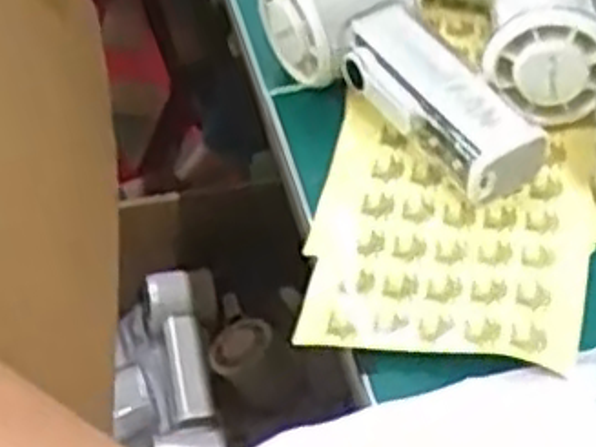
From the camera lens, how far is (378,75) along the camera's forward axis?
453mm

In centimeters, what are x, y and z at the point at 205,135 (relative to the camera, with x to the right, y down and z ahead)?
(-12.0, -11.4, 138.2)

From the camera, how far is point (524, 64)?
43.8cm

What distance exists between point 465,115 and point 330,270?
8.3 cm

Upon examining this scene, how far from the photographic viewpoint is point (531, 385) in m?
0.360

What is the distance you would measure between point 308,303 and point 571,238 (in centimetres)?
10.8

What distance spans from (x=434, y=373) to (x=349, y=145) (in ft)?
0.448

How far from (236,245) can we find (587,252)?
1.837 feet

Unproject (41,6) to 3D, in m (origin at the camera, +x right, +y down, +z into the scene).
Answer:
(-0.160, -0.136, 0.675)

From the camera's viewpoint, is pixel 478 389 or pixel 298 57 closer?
pixel 478 389

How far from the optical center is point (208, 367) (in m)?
0.927

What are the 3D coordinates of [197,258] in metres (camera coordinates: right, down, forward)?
(-0.089, 0.031, 0.948)

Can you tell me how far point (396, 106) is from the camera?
1.473ft

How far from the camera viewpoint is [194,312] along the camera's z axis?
948 millimetres

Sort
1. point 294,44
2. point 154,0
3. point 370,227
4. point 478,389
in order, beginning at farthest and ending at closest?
point 154,0 → point 294,44 → point 370,227 → point 478,389

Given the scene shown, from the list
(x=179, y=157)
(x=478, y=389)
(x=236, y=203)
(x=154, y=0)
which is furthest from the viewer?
(x=179, y=157)

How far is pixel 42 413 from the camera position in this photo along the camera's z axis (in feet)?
0.823

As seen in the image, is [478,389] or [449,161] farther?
[449,161]

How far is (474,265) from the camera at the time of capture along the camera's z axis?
0.400m

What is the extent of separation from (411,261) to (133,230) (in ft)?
1.862

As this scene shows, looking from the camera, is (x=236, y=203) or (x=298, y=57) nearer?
(x=298, y=57)

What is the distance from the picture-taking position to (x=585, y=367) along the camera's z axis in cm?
36.6

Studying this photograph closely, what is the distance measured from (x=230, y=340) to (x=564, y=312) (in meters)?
0.564
